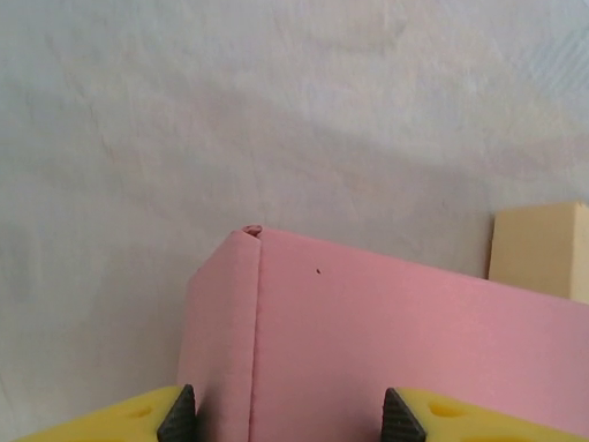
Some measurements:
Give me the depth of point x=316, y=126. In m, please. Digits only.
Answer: 0.175
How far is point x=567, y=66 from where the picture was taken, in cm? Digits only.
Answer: 30.7
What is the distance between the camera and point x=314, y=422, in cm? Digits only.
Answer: 8.6
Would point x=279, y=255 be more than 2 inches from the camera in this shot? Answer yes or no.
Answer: Yes
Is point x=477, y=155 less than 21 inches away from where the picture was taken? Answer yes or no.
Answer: Yes
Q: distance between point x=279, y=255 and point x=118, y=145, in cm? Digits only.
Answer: 6.6
